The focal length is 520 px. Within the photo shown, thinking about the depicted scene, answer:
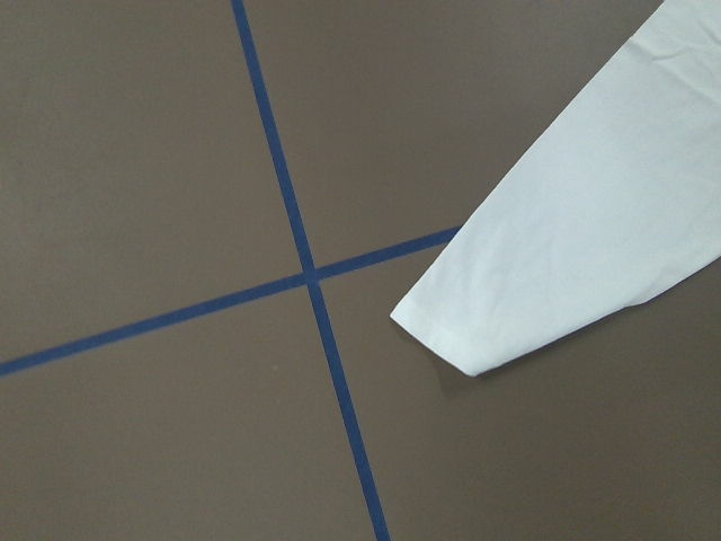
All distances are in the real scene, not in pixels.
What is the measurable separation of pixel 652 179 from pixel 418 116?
0.638 feet

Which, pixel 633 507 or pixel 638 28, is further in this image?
pixel 638 28

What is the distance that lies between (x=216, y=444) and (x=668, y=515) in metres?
0.343

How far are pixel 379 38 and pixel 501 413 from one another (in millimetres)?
322

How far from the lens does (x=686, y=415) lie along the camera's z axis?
0.395 m

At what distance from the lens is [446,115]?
43.4 centimetres

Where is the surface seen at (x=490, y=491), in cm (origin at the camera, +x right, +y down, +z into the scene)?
(9.7, 16.4, 39.3)

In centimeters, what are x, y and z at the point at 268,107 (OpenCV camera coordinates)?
(-7.7, -13.9, 44.0)

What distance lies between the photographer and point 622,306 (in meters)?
0.405

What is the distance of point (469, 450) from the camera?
39.8 centimetres

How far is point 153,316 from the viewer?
41.9 cm

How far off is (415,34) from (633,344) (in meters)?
0.308

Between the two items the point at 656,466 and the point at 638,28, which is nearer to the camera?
the point at 656,466

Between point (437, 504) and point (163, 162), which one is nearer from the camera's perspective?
point (437, 504)

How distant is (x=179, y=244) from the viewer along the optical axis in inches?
16.77

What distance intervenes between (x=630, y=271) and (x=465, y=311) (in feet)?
0.434

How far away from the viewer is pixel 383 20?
1.463 feet

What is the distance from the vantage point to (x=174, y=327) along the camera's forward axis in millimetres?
417

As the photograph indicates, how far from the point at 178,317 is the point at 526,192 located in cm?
29.6

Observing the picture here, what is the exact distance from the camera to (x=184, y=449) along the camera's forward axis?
40.4 centimetres

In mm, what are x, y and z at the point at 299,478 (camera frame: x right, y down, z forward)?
(-47, 156, 399)
